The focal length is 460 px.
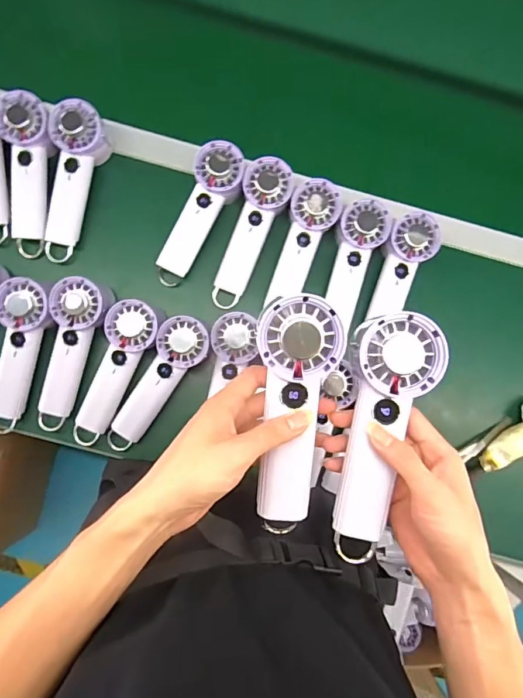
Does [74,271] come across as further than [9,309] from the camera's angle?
Yes

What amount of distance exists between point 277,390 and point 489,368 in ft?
1.744

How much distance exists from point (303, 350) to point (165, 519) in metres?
0.150

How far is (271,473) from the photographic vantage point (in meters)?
0.360

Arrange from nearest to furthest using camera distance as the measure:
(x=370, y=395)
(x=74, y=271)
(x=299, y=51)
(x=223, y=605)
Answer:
(x=223, y=605) < (x=370, y=395) < (x=74, y=271) < (x=299, y=51)

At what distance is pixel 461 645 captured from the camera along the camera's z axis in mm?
329

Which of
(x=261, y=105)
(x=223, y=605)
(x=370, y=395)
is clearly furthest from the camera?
(x=261, y=105)

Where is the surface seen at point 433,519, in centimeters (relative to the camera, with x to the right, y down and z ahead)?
(11.7, 11.6, 31.6)

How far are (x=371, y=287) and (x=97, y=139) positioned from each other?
1.331 ft

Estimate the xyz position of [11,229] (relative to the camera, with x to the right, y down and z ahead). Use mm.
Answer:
(-334, -160, 618)

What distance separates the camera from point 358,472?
357 mm

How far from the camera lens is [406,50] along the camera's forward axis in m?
1.265

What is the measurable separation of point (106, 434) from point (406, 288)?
440 millimetres

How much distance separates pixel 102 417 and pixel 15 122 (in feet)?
1.260

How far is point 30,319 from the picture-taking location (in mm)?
569

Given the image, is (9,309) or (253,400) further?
(9,309)

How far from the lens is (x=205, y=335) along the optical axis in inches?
22.62

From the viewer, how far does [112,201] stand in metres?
0.640

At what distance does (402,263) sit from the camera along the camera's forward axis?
0.604m

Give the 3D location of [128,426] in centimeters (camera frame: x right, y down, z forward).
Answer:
(-17.1, 10.0, 59.7)

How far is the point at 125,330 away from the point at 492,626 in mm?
463

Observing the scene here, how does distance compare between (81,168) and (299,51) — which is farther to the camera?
(299,51)

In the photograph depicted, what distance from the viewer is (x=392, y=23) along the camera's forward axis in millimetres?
1251
